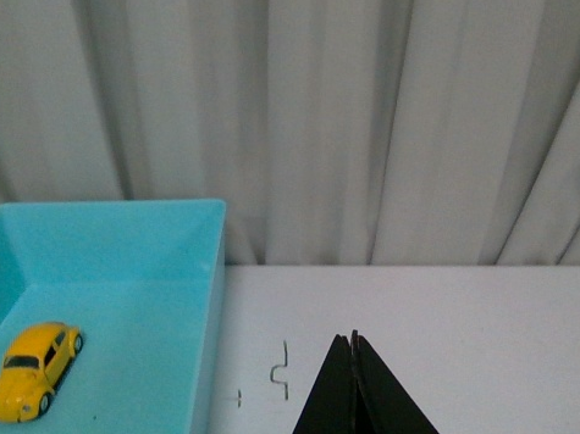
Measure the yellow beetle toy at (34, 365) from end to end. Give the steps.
Physical size: about 8.8 cm
Opposite edges: (6, 422), (55, 323)
Size in the image = sqrt((55 - 6)^2 + (422 - 323)^2) = 110 px
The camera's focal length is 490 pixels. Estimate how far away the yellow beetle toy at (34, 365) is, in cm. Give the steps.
Depth = focal length * physical size / size in the image = 490 * 8.8 / 110 = 39.2 cm
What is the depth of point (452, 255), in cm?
58.5
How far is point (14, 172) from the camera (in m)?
0.52
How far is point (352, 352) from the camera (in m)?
0.09
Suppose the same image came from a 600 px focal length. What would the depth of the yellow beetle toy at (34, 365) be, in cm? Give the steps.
Depth = focal length * physical size / size in the image = 600 * 8.8 / 110 = 48.0 cm
